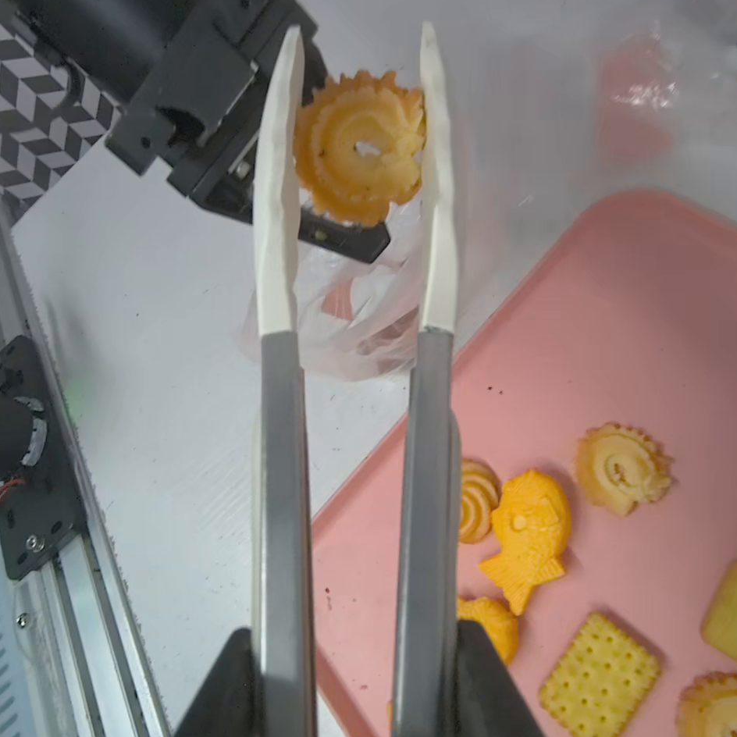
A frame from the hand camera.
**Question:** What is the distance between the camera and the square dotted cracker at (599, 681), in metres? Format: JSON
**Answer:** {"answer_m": 0.23}

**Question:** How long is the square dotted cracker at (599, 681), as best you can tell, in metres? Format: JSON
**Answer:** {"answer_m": 0.05}

